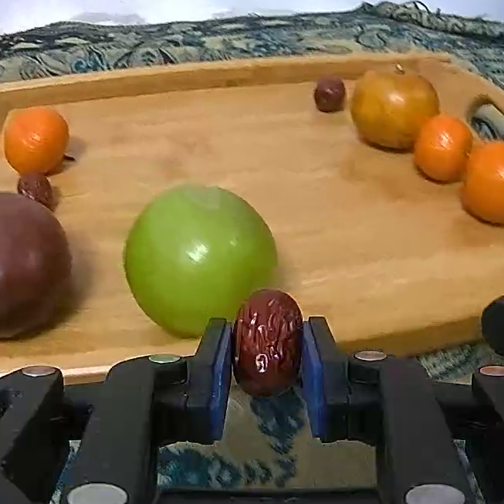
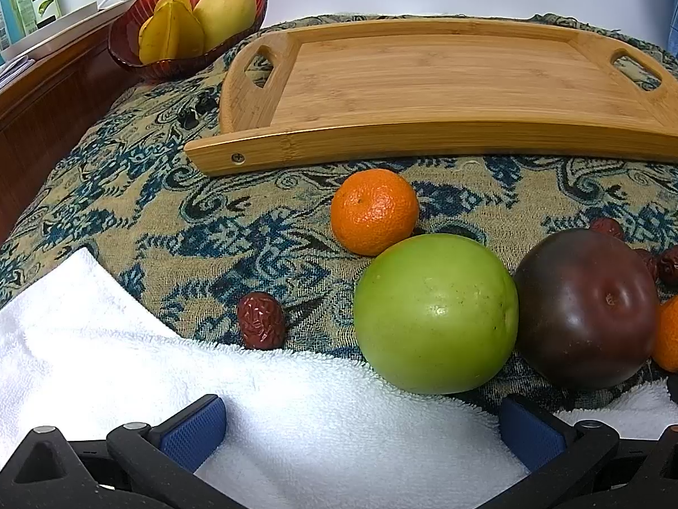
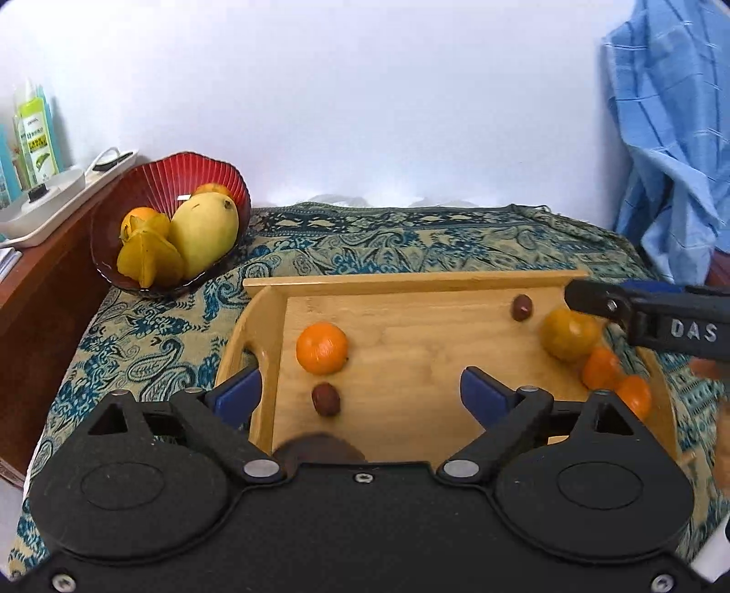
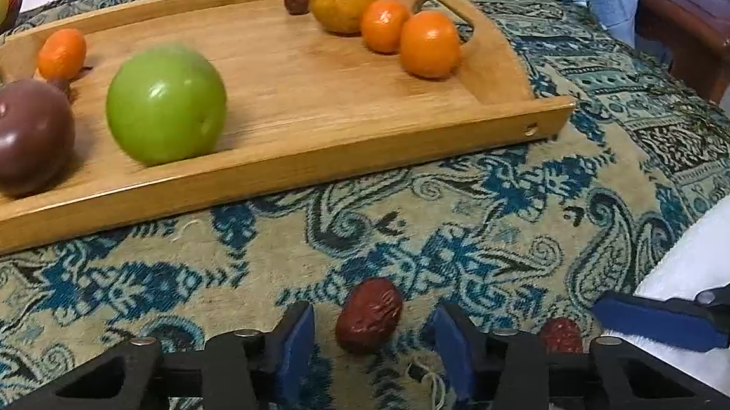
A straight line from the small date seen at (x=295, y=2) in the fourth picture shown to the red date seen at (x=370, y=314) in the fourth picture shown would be 28.2 centimetres long.
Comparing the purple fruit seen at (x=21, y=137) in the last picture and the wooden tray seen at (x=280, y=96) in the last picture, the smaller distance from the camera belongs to the purple fruit.
